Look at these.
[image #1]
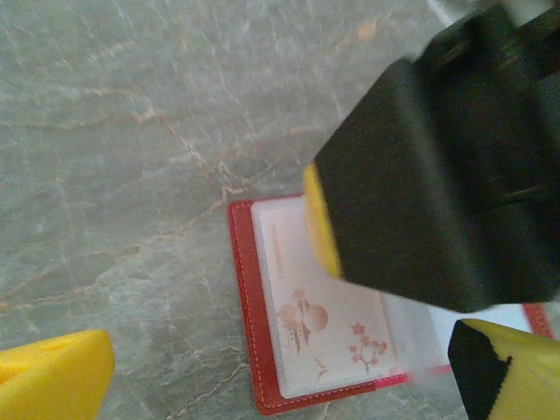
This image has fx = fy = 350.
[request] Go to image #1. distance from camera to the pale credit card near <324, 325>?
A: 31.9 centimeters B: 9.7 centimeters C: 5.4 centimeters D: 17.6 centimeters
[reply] D
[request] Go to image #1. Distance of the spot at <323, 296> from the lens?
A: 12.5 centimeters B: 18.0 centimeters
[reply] B
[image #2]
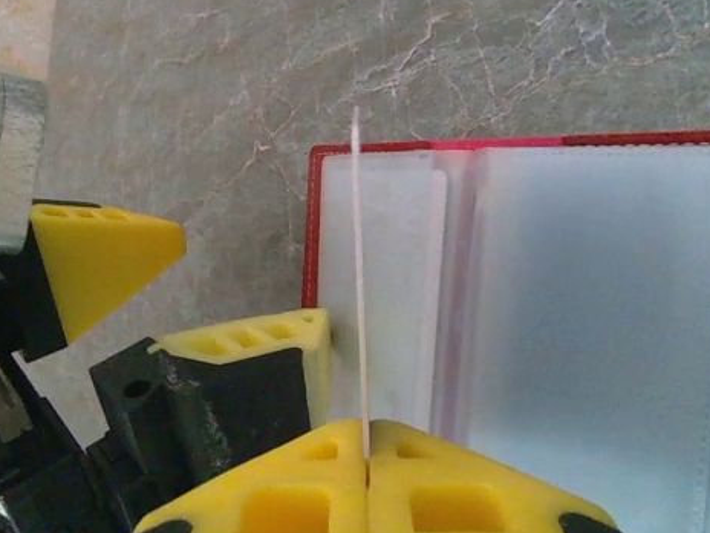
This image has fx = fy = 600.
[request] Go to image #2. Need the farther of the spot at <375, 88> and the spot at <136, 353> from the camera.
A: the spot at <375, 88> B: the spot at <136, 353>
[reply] A
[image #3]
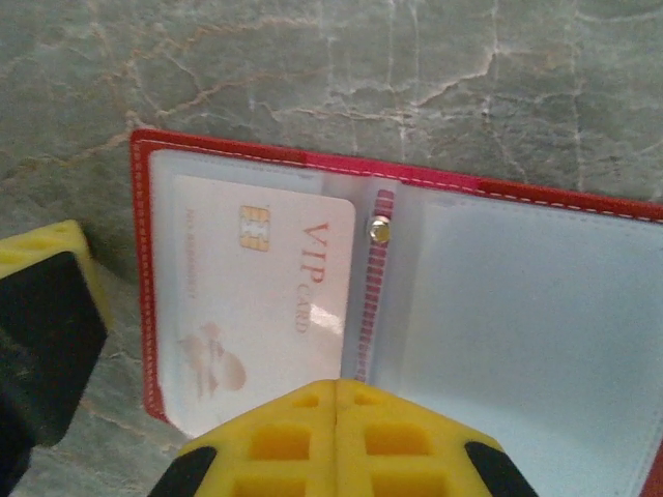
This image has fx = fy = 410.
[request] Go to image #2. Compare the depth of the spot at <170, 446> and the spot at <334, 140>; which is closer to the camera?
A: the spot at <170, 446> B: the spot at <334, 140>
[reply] A
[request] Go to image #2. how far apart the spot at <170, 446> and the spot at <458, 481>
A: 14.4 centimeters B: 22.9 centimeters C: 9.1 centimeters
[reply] C
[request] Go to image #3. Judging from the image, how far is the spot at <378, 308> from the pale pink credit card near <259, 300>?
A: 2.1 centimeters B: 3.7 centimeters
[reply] B
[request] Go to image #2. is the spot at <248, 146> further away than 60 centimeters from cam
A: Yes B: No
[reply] B
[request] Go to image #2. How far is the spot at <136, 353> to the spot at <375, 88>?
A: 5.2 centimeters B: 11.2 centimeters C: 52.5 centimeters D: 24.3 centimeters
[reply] B
